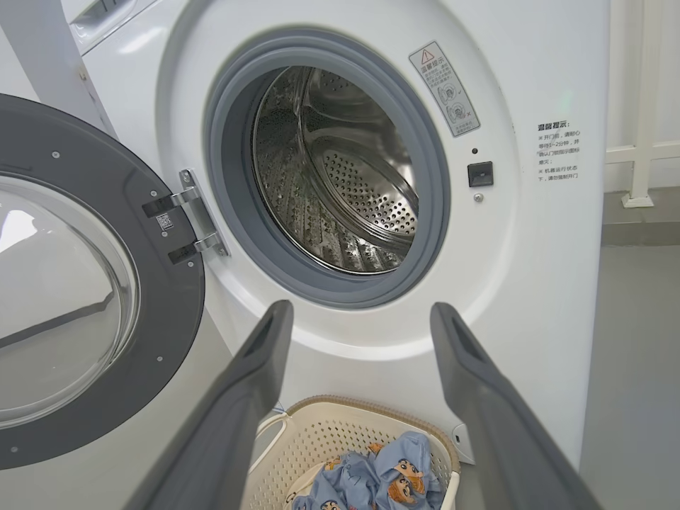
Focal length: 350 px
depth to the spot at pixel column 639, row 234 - 89 centimetres
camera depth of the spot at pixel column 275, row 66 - 35 centimetres
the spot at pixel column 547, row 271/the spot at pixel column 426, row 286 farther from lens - The spot at pixel column 426, row 286
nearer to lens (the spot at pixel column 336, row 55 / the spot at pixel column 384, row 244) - The spot at pixel column 336, row 55
